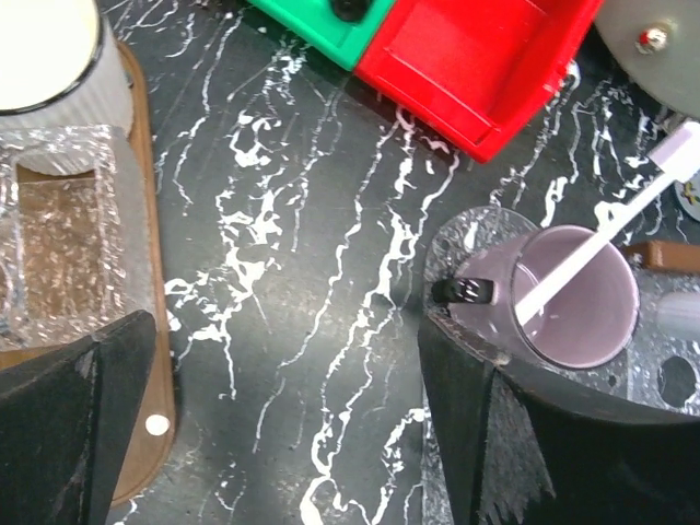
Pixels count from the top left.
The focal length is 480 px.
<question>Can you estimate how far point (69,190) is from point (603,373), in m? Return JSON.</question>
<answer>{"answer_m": 0.376}</answer>
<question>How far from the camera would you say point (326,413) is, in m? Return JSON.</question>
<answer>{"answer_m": 0.332}</answer>
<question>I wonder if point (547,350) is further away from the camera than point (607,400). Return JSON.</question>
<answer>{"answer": true}</answer>
